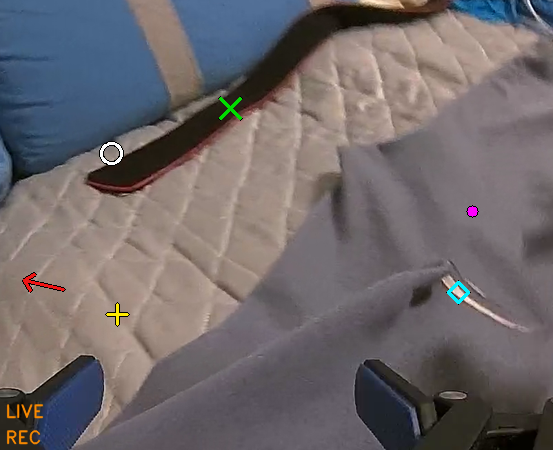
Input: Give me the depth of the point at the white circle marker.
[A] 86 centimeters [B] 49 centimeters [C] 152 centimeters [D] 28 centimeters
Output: B
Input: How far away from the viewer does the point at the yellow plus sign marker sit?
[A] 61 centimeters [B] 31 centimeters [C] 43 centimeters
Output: B
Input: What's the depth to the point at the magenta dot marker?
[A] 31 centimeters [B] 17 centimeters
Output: A
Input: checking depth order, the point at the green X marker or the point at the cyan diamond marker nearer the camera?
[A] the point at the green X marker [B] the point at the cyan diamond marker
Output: B
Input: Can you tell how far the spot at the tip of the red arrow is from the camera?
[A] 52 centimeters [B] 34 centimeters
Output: B
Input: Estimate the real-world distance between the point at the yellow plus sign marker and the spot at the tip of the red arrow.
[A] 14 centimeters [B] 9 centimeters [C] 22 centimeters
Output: B
